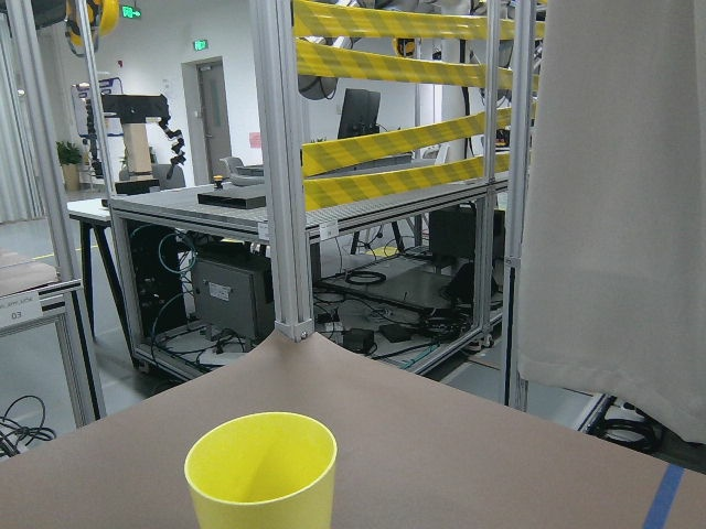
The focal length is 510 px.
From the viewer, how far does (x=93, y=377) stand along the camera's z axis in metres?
1.06

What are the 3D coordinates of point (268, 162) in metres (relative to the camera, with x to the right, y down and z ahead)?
(-0.089, -0.110, 0.540)

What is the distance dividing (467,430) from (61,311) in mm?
860

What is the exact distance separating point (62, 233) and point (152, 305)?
155.4 centimetres

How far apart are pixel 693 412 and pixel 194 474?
0.86 m

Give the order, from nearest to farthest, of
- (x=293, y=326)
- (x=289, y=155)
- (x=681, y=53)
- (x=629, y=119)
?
(x=289, y=155)
(x=293, y=326)
(x=681, y=53)
(x=629, y=119)

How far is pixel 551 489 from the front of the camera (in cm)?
36.1

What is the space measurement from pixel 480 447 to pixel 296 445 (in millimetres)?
177

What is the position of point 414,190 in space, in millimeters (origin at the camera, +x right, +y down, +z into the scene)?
(236, -296, 1975)

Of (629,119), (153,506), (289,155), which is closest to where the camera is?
(153,506)

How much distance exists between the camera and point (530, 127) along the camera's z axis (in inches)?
38.67

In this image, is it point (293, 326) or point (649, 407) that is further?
point (649, 407)

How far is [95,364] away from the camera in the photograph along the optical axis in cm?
105.8

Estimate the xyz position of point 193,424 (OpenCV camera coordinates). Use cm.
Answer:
(-14.0, 14.0, 45.1)

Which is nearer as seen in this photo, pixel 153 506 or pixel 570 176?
pixel 153 506

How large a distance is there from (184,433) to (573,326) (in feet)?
2.60

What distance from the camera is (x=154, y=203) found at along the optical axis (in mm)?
2057

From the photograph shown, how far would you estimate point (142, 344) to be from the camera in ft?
7.81

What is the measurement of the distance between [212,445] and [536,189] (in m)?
0.83

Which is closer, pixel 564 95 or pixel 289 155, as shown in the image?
pixel 289 155

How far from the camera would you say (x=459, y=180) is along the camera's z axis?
85.65 inches

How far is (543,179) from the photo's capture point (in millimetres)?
948

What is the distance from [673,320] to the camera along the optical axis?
0.86m
